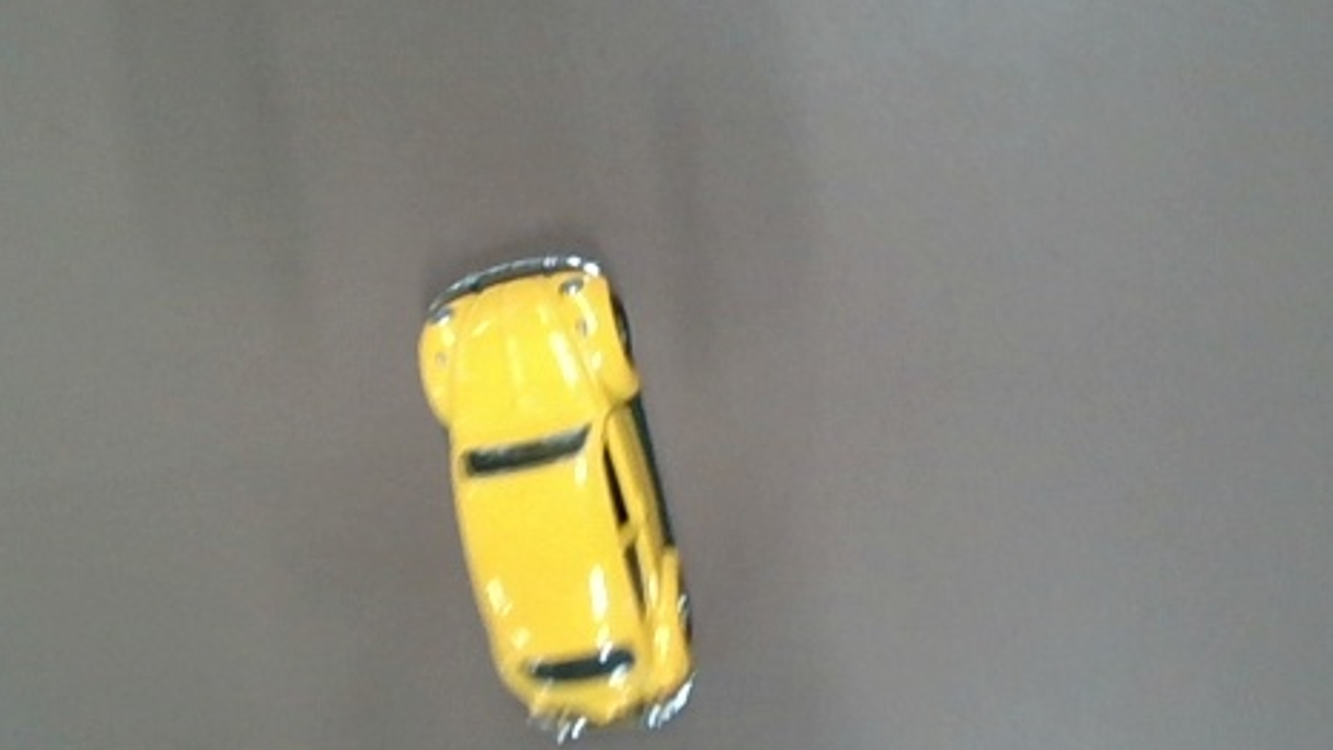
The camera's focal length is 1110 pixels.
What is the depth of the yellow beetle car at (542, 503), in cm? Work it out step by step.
Real size ≈ 4.6 cm
Edges: (459, 524), (656, 477)
Apparent size = √((656 − 459)² + (524 − 477)²) = 203 px
Distance from the camera = focal length × real size / apparent size = 1110 × 4.6 / 203 = 25.2 cm
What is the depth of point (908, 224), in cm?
25.1
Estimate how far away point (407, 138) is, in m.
0.265
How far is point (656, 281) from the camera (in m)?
0.261
